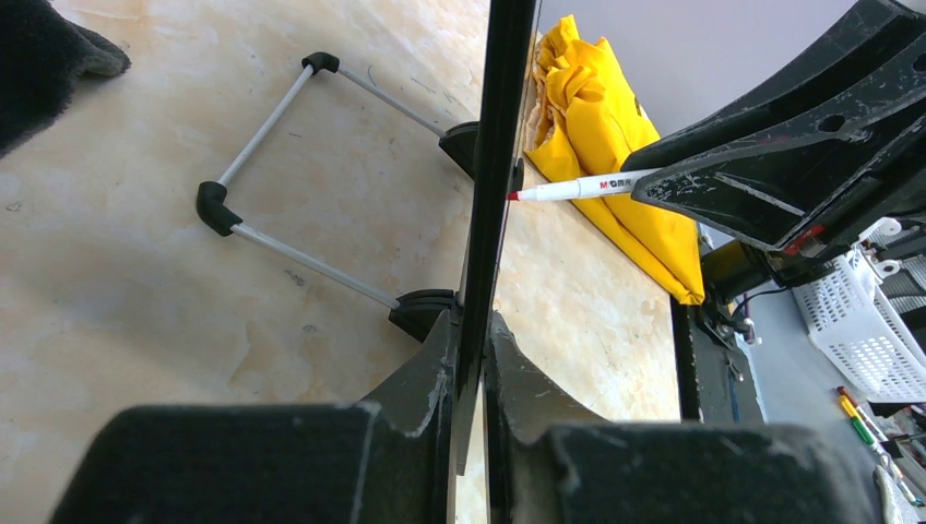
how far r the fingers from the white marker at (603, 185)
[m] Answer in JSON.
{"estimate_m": 0.111}
